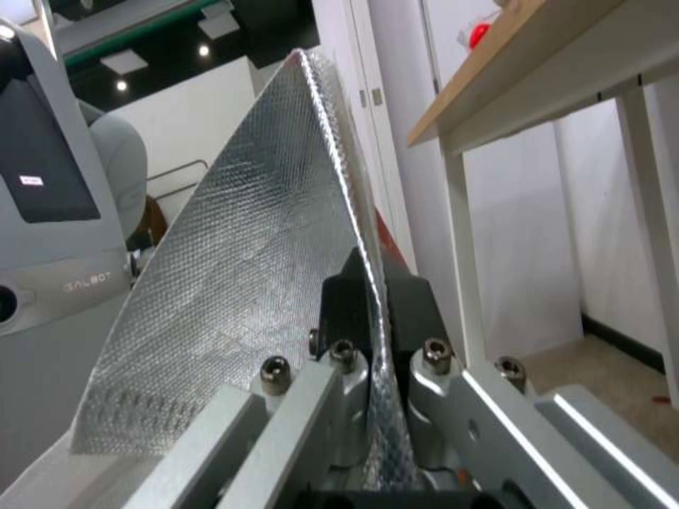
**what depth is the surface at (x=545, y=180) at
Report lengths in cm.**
Around 129.1 cm.

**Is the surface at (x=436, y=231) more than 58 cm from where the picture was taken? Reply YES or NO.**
YES

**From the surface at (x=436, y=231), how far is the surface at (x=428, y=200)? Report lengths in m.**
0.097 m or so.

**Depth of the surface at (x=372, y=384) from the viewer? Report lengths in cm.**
Depth: 9.5 cm.

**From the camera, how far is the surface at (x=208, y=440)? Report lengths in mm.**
The surface at (x=208, y=440) sits about 71 mm away.

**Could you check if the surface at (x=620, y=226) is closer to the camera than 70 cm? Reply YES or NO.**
NO

